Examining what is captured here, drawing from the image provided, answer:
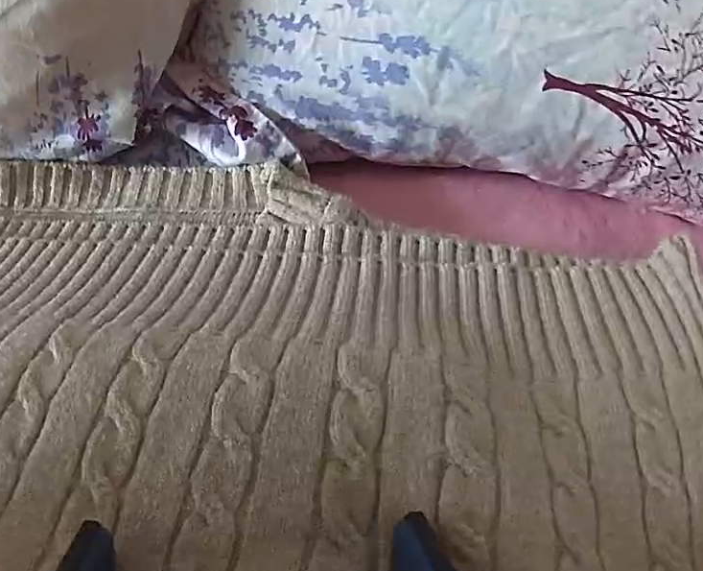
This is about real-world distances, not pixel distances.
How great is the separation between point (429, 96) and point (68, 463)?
0.558ft

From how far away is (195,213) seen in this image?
217mm

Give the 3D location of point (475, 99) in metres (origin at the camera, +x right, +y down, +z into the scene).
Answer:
(0.047, -0.069, 0.207)

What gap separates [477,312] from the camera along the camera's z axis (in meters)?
0.177

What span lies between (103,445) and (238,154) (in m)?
0.131

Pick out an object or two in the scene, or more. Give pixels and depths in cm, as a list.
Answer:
- sweater (218, 448): 13.0 cm

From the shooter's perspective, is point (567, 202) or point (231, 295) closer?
point (231, 295)

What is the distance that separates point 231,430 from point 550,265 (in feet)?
0.402

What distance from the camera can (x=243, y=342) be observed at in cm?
15.7

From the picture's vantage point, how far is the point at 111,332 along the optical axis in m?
0.159

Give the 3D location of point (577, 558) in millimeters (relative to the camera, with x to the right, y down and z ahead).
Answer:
(53, 57, 115)

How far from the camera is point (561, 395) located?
0.151 meters

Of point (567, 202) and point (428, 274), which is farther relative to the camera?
point (567, 202)

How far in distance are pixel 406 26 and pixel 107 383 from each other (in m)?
0.157

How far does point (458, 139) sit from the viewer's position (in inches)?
8.66

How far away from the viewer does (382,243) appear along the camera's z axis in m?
0.203

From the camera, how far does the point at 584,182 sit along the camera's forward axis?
0.753 feet

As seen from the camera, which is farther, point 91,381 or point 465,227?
point 465,227
